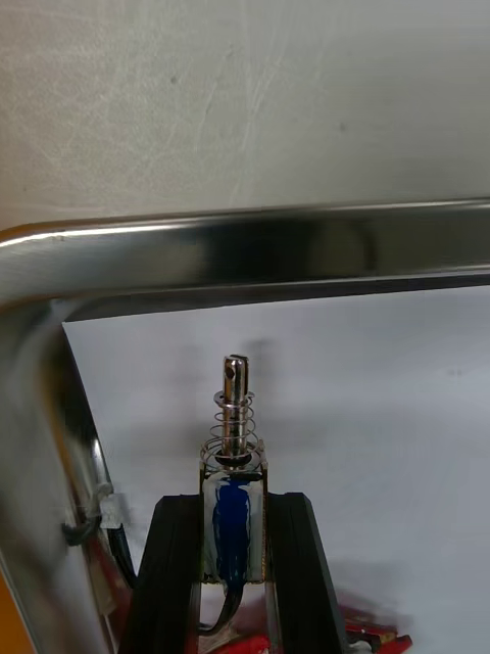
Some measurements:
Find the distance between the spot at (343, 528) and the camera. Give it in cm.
about 12.6 cm
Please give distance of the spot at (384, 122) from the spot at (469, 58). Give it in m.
about 0.020 m
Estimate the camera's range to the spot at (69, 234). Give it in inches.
about 2.5 in
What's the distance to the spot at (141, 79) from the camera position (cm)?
about 8.1 cm
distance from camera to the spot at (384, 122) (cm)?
about 8.5 cm
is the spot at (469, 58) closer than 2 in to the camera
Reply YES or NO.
NO
